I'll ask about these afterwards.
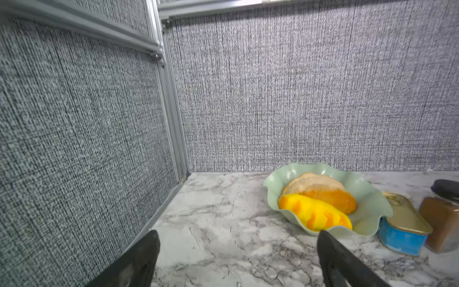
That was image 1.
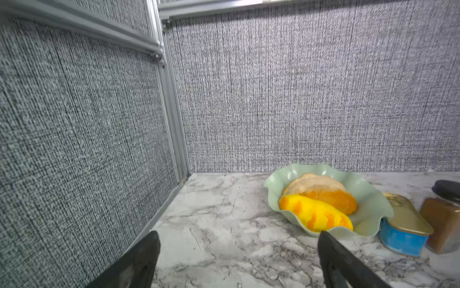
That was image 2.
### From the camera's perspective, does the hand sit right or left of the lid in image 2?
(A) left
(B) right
A

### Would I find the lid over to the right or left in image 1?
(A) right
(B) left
A

